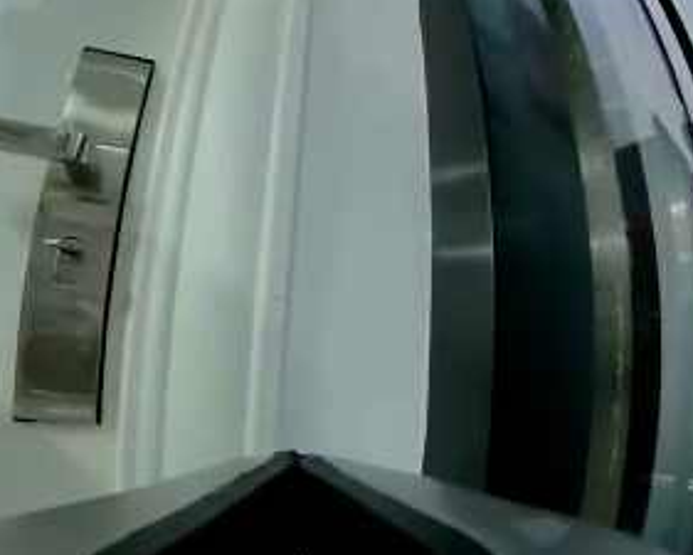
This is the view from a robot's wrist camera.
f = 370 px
Can you tell me which is farther away, point column 23, row 136 or the keyhole near column 70, row 245? Format: JSON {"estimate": "keyhole near column 70, row 245"}
How far does point column 43, row 23 lie from the point of view of this shot? [cm] Format: JSON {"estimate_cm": 24.5}
Compute the depth of point column 339, row 260 in camera coordinates. [cm] Format: JSON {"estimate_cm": 34.8}
What's the depth of point column 55, row 3 in this frame? [cm] Format: JSON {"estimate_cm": 25.1}
Let me know whether point column 114, row 159 is farther from the camera than 10 centimeters. Format: JSON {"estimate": true}
I need to know: is point column 178, row 267 over 10 centimeters from the camera? Format: JSON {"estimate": true}
What's the z-distance of point column 97, row 321 from the camera? [cm] Format: JSON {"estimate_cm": 25.0}
How far off is point column 114, row 159 from the keyhole near column 70, row 245? [cm] Format: JSON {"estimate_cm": 8.2}
